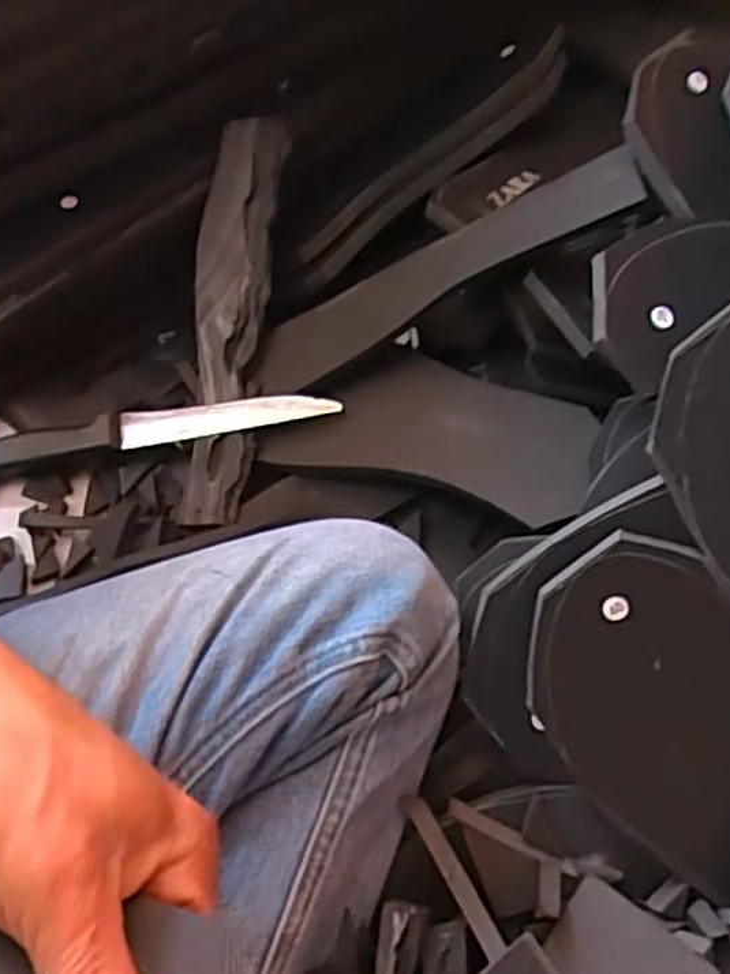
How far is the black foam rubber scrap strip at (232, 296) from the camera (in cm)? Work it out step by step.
Endpoints: (253, 117), (203, 527)
Physical size ≈ 26.1 cm
Size in the image = sqrt((253 - 203)^2 + (527 - 117)^2) = 413 px
Focal length ≈ 850 px
Depth = focal length * physical size / size in the image = 850 * 26.1 / 413 = 53.7 cm
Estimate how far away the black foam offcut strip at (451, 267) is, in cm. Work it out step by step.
Endpoints: (253, 378), (638, 169)
Physical size ≈ 25.2 cm
Size in the image = sqrt((638 - 253)^2 + (378 - 169)^2) = 438 px
Depth = focal length * physical size / size in the image = 850 * 25.2 / 438 = 48.9 cm
